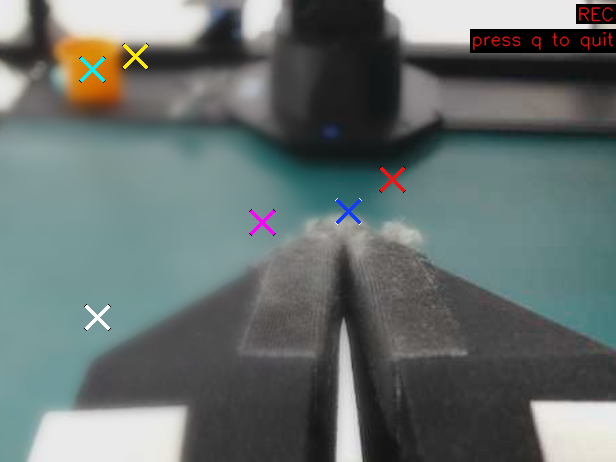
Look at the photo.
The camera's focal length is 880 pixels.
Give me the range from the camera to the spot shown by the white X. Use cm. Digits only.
58.7

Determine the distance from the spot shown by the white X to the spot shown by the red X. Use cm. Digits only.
27.8

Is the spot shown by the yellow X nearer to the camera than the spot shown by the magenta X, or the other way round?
spot shown by the magenta X

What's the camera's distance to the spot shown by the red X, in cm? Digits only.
73.6

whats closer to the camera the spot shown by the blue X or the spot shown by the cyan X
spot shown by the blue X

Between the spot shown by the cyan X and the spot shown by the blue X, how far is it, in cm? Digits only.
29.8

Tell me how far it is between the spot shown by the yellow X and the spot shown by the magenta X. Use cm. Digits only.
33.5

